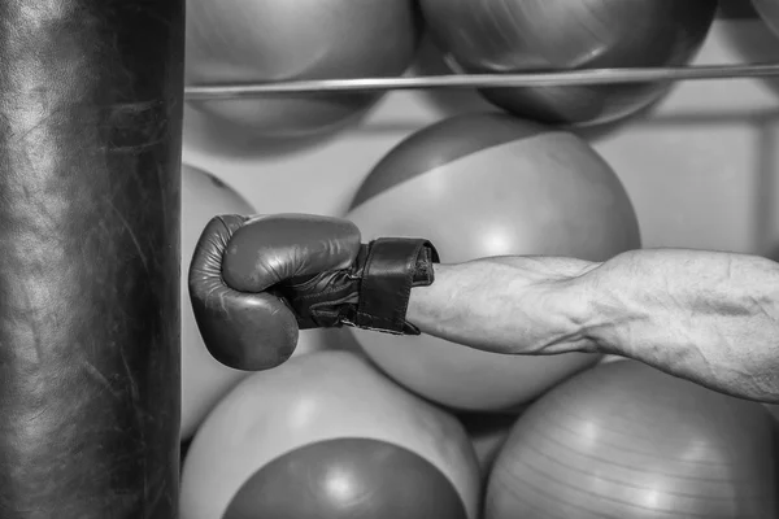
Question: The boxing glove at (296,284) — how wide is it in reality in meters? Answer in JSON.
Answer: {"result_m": 0.18}

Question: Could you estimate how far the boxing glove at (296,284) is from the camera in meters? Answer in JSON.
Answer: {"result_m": 1.81}

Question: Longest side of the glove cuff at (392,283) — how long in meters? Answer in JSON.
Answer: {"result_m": 0.13}

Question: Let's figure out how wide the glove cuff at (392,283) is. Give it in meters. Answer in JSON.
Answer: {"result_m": 0.09}

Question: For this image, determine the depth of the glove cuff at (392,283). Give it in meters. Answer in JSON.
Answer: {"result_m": 1.79}

